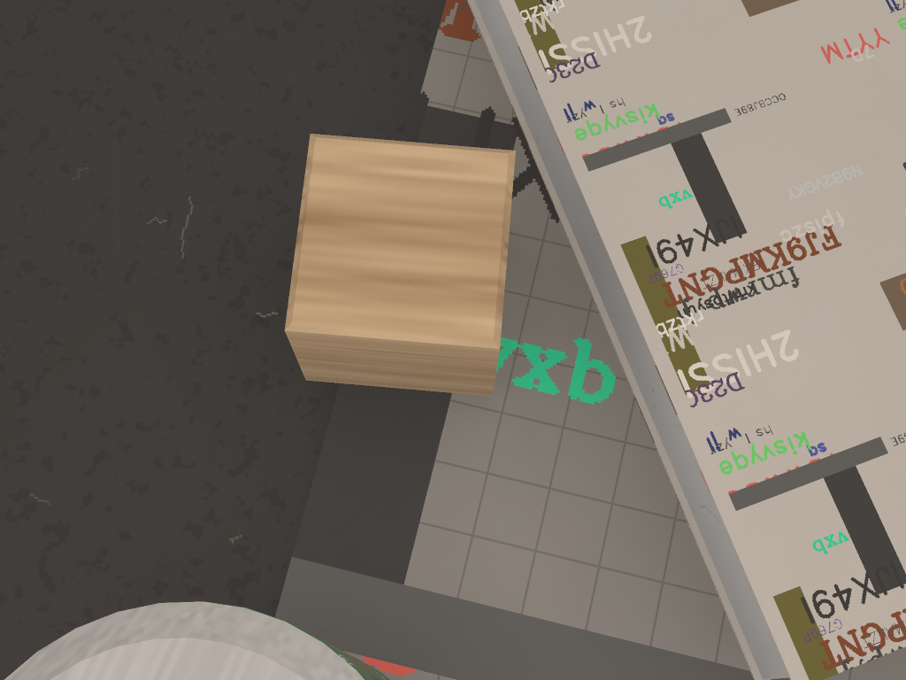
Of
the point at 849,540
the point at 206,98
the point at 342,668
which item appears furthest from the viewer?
the point at 206,98

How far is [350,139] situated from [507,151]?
3.1 cm

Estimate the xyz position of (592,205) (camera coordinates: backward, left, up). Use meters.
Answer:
(-0.258, -0.029, 0.027)

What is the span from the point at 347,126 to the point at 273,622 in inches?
7.06

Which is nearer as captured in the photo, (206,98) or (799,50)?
(799,50)

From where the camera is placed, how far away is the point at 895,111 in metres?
0.27

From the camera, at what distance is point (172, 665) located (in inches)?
5.14

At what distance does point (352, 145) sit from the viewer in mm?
248

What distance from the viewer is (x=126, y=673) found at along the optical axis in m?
0.13

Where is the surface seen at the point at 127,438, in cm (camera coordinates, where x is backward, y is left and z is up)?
(-27.5, 7.1, -2.1)

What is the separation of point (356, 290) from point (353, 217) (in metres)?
0.01

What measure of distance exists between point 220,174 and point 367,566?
96 millimetres

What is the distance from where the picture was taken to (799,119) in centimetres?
26.4

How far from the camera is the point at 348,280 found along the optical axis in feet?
0.79

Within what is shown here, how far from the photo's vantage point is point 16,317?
0.28 meters

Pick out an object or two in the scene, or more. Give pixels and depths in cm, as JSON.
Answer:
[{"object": "block", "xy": [401, 264], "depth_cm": 24.1}]

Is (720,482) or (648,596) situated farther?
(648,596)

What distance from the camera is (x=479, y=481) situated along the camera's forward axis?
0.890 feet
